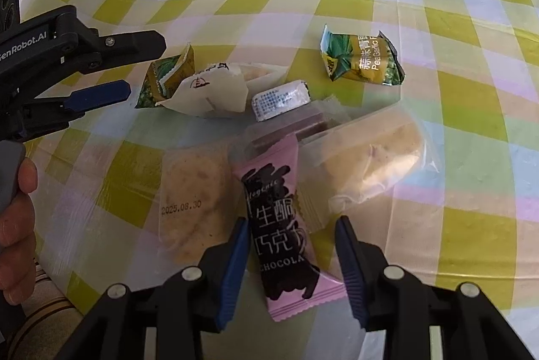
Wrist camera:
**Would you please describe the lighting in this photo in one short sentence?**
The lighting is rather dim, with the upper part of the tablecloth looking brighter.

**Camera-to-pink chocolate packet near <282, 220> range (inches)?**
around 4.4 in

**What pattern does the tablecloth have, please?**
A checked pattern

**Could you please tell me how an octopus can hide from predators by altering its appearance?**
By changing its skin colour and texture

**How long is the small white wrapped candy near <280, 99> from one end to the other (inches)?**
around 1.4 in

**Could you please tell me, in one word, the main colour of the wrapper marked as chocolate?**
Pink

